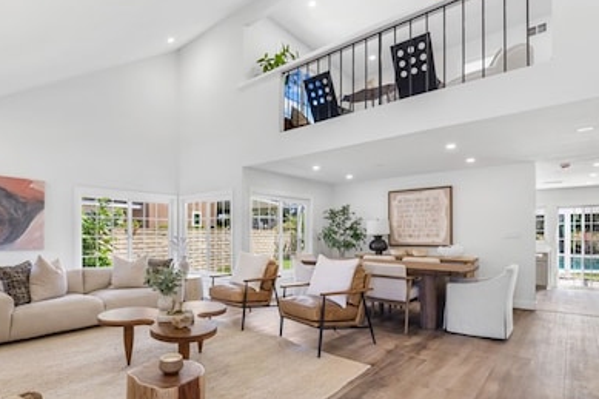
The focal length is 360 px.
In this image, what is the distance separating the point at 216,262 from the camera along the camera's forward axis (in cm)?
621

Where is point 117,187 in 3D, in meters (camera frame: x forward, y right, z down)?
(5.72, -3.14, -0.19)

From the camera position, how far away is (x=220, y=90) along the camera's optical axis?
626cm

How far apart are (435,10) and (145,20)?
3232 mm

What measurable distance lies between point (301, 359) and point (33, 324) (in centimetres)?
290

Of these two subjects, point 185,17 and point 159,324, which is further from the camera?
point 185,17

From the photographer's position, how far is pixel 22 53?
3367 mm

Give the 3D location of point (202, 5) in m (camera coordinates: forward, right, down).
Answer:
(4.79, -1.33, -2.49)

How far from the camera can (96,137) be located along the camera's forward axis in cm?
550

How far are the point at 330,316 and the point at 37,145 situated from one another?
15.5 feet

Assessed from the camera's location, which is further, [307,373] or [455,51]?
[455,51]

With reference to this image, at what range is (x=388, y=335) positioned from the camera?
14.0 feet

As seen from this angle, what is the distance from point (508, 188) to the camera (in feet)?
20.7

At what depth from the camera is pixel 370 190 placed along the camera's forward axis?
7505mm

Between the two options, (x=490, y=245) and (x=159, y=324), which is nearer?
(x=159, y=324)

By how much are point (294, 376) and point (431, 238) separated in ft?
15.2

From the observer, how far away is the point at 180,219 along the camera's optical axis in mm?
6579

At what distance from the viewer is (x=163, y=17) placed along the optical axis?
14.8 feet

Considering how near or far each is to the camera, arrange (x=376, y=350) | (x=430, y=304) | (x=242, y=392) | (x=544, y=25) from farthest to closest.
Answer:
(x=544, y=25), (x=430, y=304), (x=376, y=350), (x=242, y=392)

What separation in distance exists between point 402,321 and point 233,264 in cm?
270

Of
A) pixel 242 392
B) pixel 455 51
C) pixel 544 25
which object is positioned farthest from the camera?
pixel 455 51

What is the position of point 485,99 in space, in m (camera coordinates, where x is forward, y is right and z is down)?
(3.87, 1.70, -0.91)

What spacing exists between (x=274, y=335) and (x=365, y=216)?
13.2 ft
